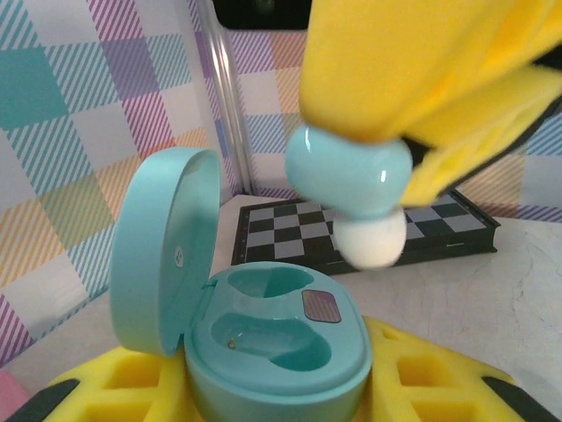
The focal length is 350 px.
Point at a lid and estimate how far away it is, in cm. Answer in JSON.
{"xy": [164, 239], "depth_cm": 5.3}
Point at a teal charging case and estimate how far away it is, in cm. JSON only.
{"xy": [272, 333], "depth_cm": 7.5}
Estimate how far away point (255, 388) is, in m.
0.06
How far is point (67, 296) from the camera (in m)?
0.50
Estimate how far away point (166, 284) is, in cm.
6.9
